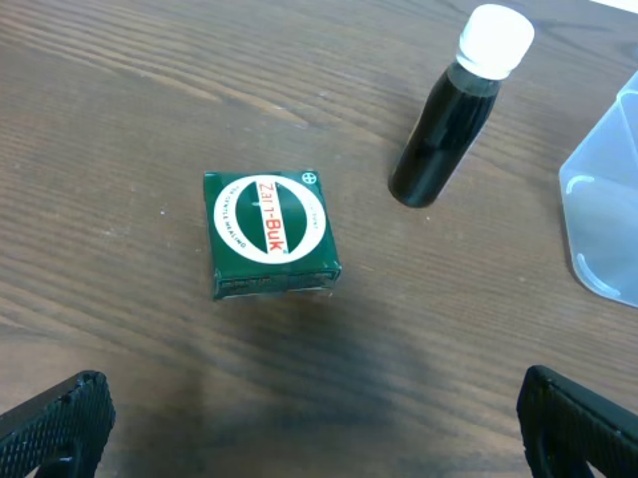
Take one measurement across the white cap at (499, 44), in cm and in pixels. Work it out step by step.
Actual size ≈ 2.9 cm
Endpoints: (466, 28), (523, 56)
Apparent size = sqrt((523 - 466)^2 + (56 - 28)^2) = 64 px
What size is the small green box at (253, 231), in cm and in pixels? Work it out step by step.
Actual size ≈ 6.0 cm
Endpoints: (208, 236), (329, 224)
Apparent size = sqrt((329 - 208)^2 + (236 - 224)^2) = 122 px
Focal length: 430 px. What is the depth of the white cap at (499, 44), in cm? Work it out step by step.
Depth = focal length * actual size / apparent size = 430 * 2.9 / 64 = 19.5 cm
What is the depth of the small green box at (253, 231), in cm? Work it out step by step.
Depth = focal length * actual size / apparent size = 430 * 6.0 / 122 = 21.1 cm
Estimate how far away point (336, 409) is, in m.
0.196
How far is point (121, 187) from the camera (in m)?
0.243
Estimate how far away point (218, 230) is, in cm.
20.7
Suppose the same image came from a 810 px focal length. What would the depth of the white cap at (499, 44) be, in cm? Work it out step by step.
Depth = focal length * actual size / apparent size = 810 * 2.9 / 64 = 36.7 cm
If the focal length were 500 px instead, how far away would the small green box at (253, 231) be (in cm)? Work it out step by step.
Depth = focal length * actual size / apparent size = 500 * 6.0 / 122 = 24.6 cm
